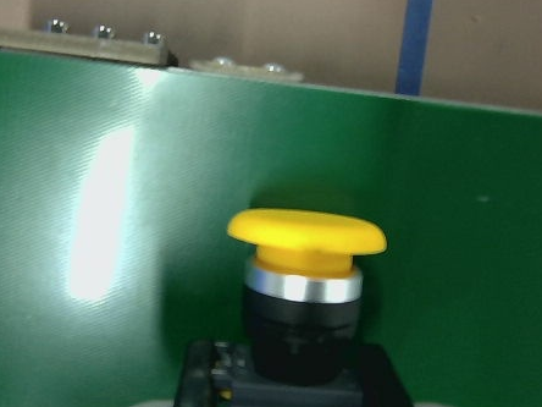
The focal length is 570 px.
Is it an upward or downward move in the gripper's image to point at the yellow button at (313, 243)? Up
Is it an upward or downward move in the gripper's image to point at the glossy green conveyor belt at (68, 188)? Up
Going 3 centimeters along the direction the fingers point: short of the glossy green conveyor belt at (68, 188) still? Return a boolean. False
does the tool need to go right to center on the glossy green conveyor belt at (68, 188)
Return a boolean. False
